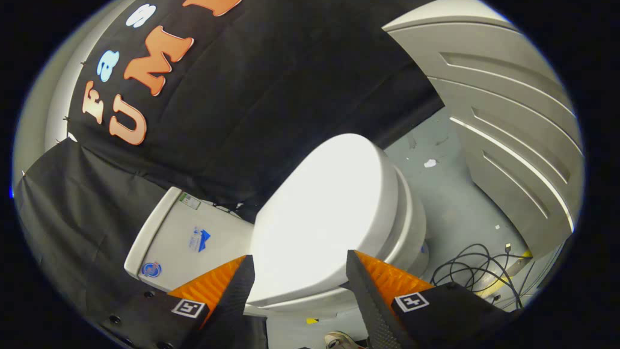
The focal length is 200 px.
Is the white tank at 184,237 more in the foreground than pixel 189,73?
A. No
B. Yes
B.
Where along the depth axis is pixel 397,113, counting from the camera?
A. 145.5 centimetres
B. 87.0 centimetres
B.
What's the camera depth reading for pixel 243,91?
A. 76.8 centimetres
B. 116.7 centimetres
C. 50.6 centimetres
A.
quick q: pixel 145,160 under 200 centimetres from the cam?
A. Yes
B. No
A.
Any idea how far the white tank at 184,237 is from pixel 243,91?
A. 71.0 centimetres
B. 43.6 centimetres
C. 188.2 centimetres
D. 115.6 centimetres
A.
Tell me: pixel 144,247 or pixel 142,167, which is nearer the camera?
A. pixel 144,247
B. pixel 142,167
A.
